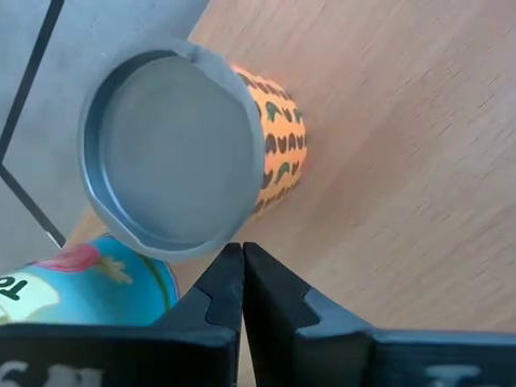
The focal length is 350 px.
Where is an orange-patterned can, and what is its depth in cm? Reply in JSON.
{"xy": [194, 135], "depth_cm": 10.1}
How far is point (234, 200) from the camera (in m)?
0.098
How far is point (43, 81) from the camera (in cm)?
158.1
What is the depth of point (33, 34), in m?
1.565
